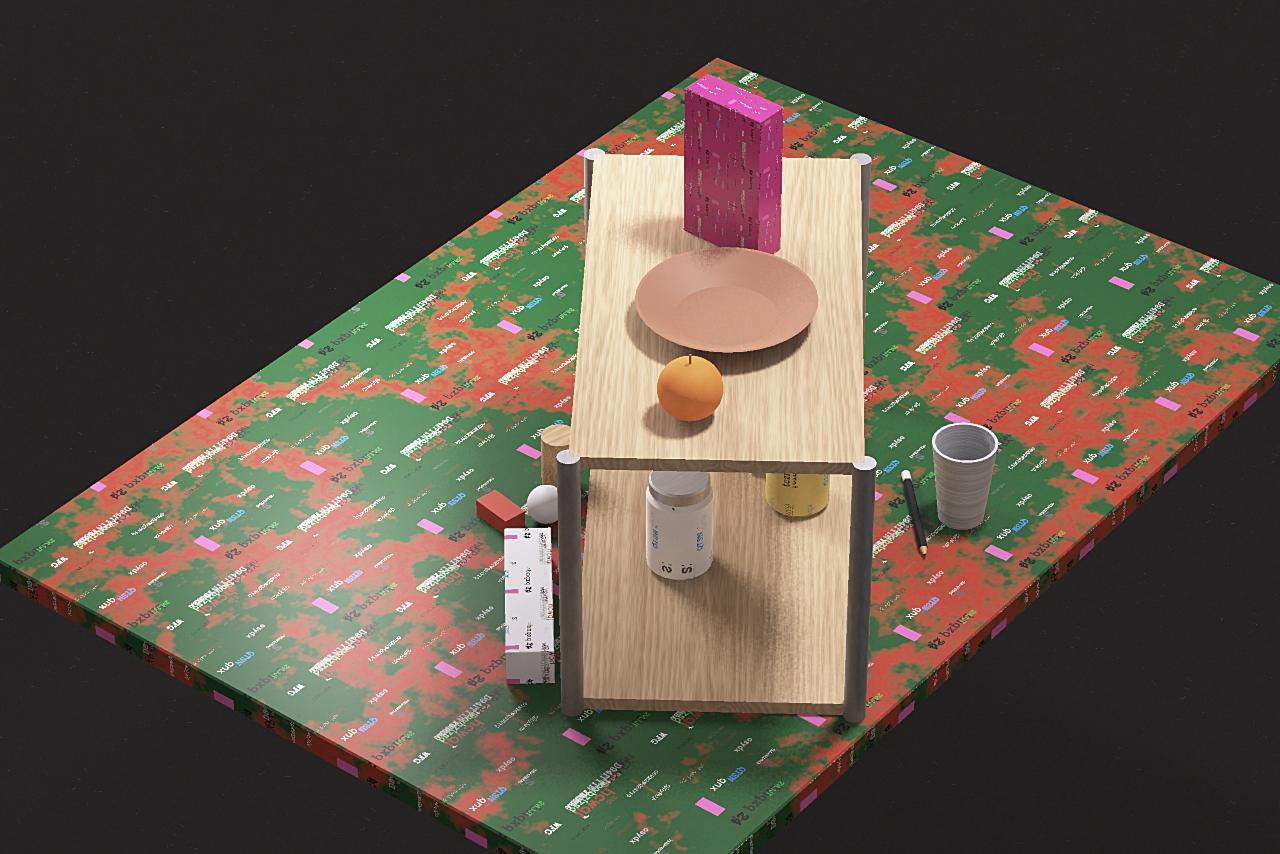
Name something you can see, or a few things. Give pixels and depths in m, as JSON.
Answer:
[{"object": "pencil", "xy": [914, 512], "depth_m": 4.042}, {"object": "ball", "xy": [543, 504], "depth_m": 4.016}]

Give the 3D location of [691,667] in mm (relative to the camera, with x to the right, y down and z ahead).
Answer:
(50, 233, 3839)

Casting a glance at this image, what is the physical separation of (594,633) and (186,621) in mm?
406

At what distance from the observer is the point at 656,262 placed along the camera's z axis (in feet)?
12.732

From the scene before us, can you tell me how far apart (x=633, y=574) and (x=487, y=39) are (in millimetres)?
2733

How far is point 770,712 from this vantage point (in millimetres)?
3806

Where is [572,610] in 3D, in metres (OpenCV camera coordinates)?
(-0.064, 0.173, 3.725)

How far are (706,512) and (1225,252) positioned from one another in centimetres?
233.1

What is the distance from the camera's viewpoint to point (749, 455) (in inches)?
142.93

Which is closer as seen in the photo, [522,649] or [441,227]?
[522,649]

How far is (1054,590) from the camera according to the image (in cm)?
540.2

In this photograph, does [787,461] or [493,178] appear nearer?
[787,461]

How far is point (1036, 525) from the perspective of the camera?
13.250 feet

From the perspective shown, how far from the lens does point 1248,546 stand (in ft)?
17.971

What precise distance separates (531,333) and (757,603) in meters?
0.535

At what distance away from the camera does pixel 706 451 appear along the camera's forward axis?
363.5 centimetres

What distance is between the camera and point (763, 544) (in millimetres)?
3992

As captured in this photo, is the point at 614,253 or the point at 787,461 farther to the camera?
the point at 614,253
